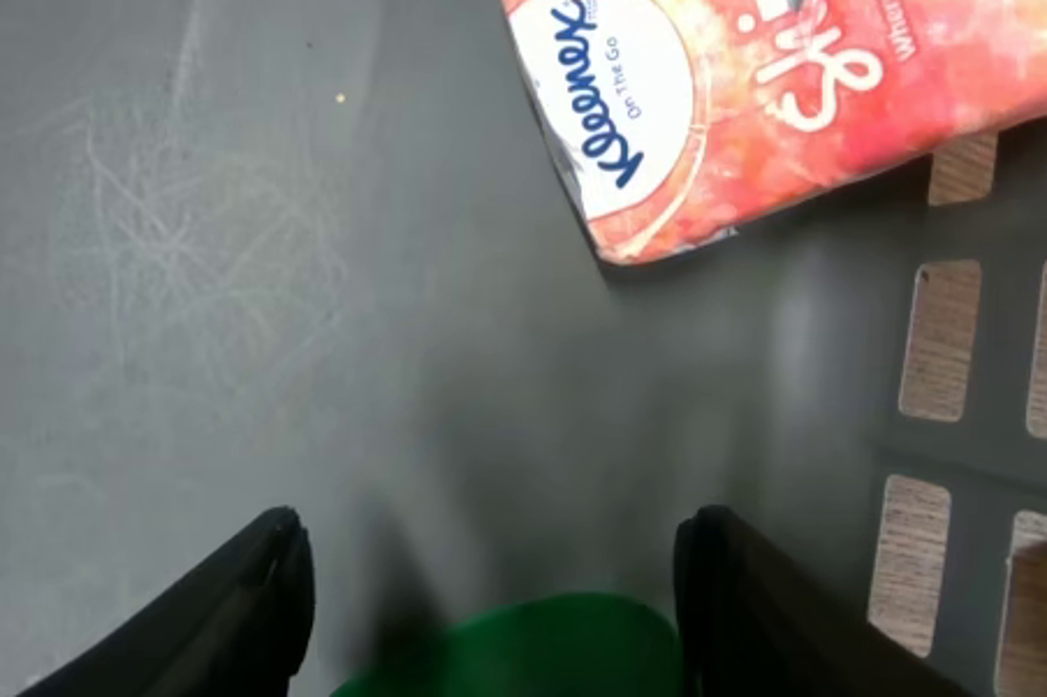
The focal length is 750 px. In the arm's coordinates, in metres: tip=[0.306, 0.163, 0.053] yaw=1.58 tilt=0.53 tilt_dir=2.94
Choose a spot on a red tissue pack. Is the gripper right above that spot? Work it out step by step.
Red tissue pack: at (823, 52)
Spot straight below the gripper: (467, 486)
Error right in the picture ≈ 0.044 m
Error up in the picture ≈ 0.067 m
Picture right, in the arm's axes = (cos(yaw), sin(yaw)) = (cos(1.58), sin(1.58)) = (-0.009, 1.000)
Picture up, in the arm's axes = (-sin(yaw), cos(yaw)) = (-1.000, -0.009)
Move = error right · picture right + error up · picture up = 0.044 · (-0.009, 1.000) + 0.067 · (-1.000, -0.009) = (-0.067, 0.043) m
Goal = tip + move = (0.306, 0.163) + (-0.067, 0.043) = (0.239, 0.206) m
Length of the move = √((-0.067)² + 0.043²) = 0.080 m
Lined up (within 0.02 m)? 0.080 ≥ 0.02, so no
